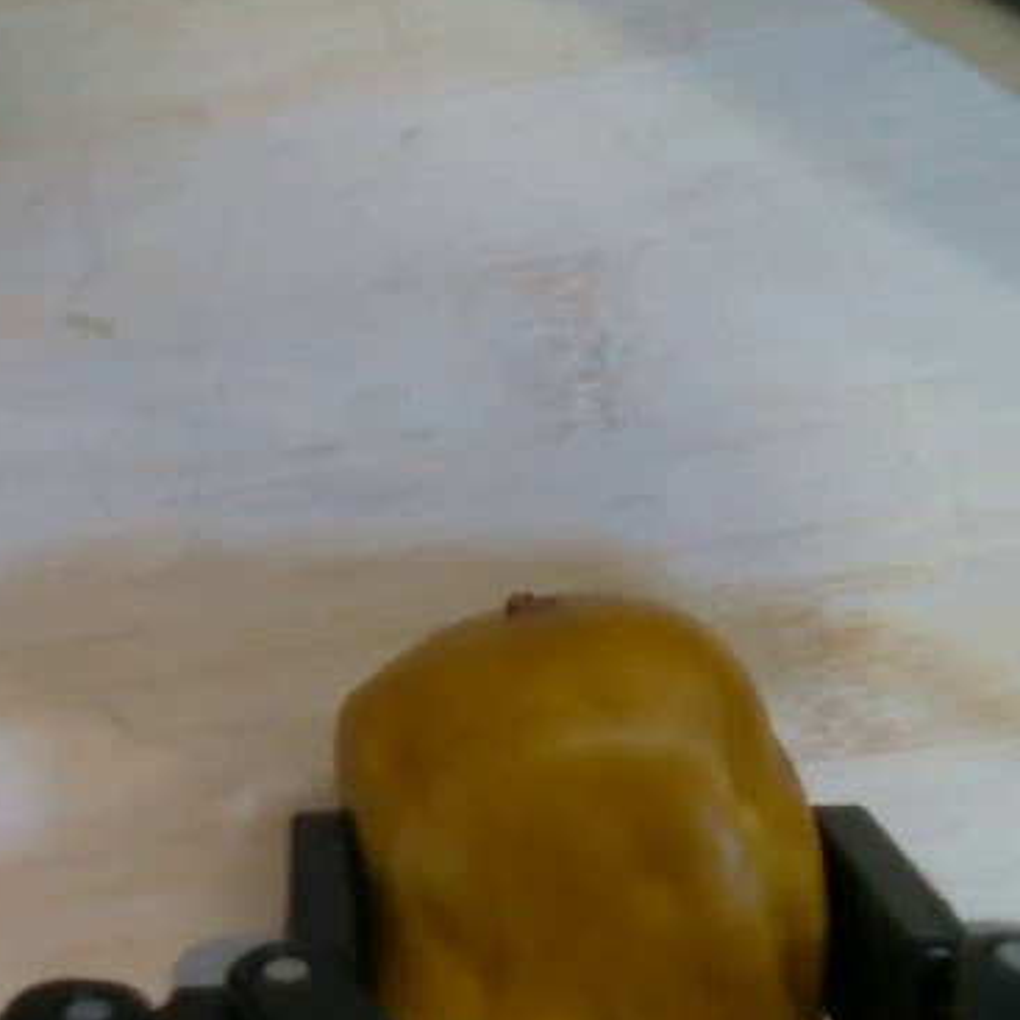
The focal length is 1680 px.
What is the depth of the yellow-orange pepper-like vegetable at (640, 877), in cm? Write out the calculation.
Real size ~ 4.3 cm
Edge pixels: (370, 885), (823, 872)
Size in the image = sqrt((823 - 370)**2 + (885 - 872)**2) = 453 px
Depth = focal length * real size / size in the image = 1680 * 4.3 / 453 = 15.9 cm
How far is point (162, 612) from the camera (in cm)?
21.9
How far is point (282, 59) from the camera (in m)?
0.217
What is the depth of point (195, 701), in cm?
21.9
